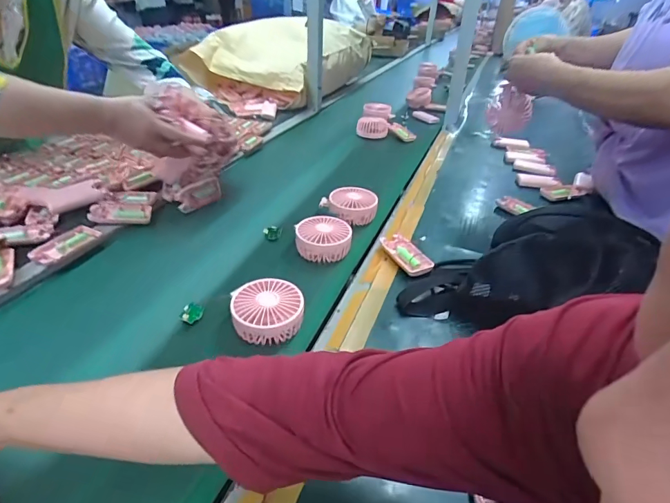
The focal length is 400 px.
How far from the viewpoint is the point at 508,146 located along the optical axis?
104.2cm

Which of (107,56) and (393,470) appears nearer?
(393,470)

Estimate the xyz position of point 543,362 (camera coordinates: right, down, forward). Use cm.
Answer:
(10.7, 5.7, 20.6)

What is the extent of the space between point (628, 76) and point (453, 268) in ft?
1.134

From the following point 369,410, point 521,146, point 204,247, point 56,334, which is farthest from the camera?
point 521,146

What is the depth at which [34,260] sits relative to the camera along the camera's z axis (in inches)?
22.32

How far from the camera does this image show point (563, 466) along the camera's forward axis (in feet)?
0.649

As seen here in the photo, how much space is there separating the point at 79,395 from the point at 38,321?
0.305 meters

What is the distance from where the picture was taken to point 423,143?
1056 mm

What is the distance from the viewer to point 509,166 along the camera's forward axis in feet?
3.147

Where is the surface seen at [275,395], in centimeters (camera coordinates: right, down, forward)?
(-4.2, 10.2, 28.5)

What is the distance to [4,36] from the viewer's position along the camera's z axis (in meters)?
0.695

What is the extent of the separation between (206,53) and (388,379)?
134.7 centimetres

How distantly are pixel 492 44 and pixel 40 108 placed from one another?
8.423 feet

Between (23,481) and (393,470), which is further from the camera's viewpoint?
(23,481)

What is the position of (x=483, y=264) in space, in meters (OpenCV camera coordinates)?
(0.189, 0.016, 0.509)

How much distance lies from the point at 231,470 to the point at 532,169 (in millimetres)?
900

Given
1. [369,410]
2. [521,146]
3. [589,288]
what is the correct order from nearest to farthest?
[369,410] < [589,288] < [521,146]

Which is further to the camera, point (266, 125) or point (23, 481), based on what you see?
point (266, 125)

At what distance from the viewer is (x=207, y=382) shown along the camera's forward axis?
0.293 m

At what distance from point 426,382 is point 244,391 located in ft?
0.426

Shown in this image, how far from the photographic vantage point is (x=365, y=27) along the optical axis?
99.90 inches

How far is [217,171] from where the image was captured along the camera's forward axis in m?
0.800
